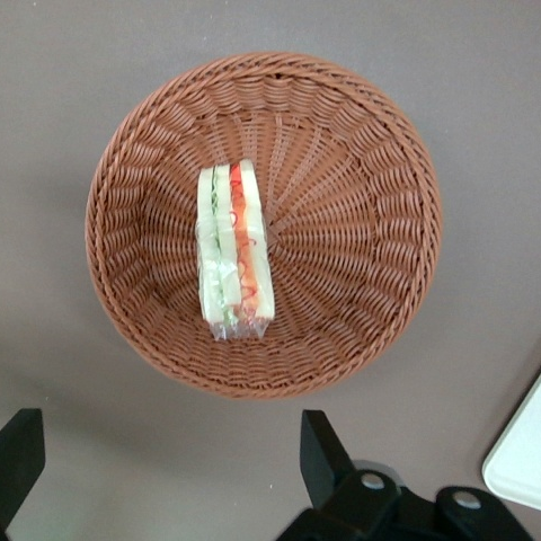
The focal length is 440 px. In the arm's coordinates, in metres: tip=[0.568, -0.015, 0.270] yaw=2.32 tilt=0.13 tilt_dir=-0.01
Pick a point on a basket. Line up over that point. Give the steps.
Basket: pixel (344, 168)
Where the gripper would land: (208, 297)
Error right in the image ≈ 0.110 m
Error up in the image ≈ 0.085 m
Image right, in the arm's axes = (cos(yaw), sin(yaw)) = (cos(2.32), sin(2.32)) = (-0.681, 0.732)
Image up, in the arm's axes = (-sin(yaw), cos(yaw)) = (-0.732, -0.681)
Move = error right × image right + error up × image up = 0.110 × (-0.681, 0.732) + 0.085 × (-0.732, -0.681) = (-0.137, 0.023) m
Target = tip + move = (0.568, -0.015) + (-0.137, 0.023) = (0.431, 0.008) m
Length of the move = √((-0.137)² + 0.023²) = 0.139 m
Lined up before the move (within 0.02 m)? 0.139 ≥ 0.02, so no
